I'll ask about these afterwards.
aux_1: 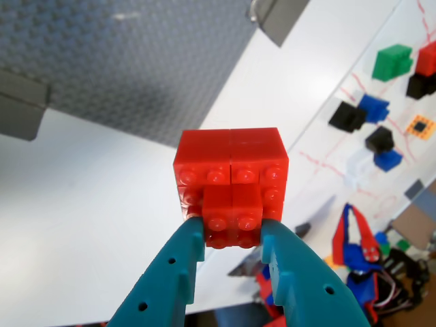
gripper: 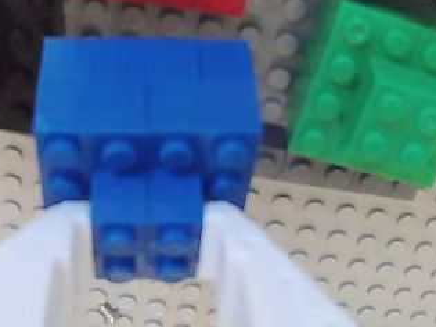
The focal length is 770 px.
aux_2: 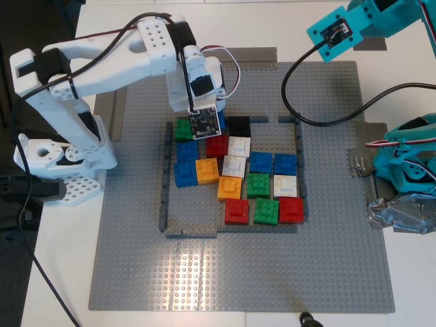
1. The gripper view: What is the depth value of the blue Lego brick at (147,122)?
Around 0.11 m.
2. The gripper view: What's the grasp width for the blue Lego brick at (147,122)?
Around 0.03 m.
